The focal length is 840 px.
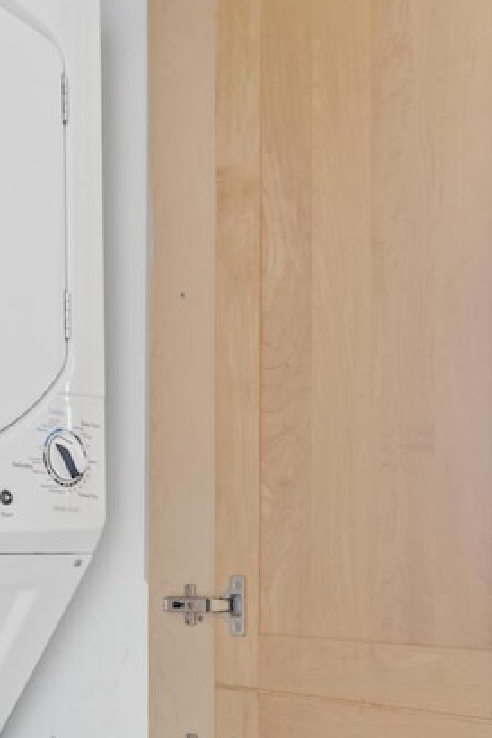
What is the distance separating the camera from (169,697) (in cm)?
131

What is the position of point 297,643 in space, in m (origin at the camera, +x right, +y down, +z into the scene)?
(0.08, 0.40, 1.19)

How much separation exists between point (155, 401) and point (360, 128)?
0.51 metres

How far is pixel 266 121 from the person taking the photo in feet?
4.59

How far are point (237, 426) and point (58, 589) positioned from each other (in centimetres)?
41

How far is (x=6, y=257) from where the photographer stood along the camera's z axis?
4.28ft

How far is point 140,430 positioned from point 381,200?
534 mm

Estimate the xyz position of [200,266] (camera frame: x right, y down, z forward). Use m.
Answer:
(-0.08, -0.16, 1.43)

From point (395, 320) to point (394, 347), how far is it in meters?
0.04

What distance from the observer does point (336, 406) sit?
1.23 m

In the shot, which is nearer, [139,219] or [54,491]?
[54,491]

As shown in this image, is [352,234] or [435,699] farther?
[352,234]

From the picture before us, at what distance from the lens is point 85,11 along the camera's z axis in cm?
153

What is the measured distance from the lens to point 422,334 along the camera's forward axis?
1169 mm

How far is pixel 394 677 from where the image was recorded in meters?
1.09

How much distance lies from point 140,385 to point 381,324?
47 cm

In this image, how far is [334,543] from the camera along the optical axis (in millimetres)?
1192

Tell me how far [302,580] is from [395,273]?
0.44 metres

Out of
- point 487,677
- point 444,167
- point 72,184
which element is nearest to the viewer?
point 487,677

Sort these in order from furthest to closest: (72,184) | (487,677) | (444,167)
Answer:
1. (72,184)
2. (444,167)
3. (487,677)

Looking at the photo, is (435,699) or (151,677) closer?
(435,699)

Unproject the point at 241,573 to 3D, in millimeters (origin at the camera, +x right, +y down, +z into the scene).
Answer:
(-5, 314, 1273)

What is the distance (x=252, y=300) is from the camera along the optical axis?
1344 millimetres
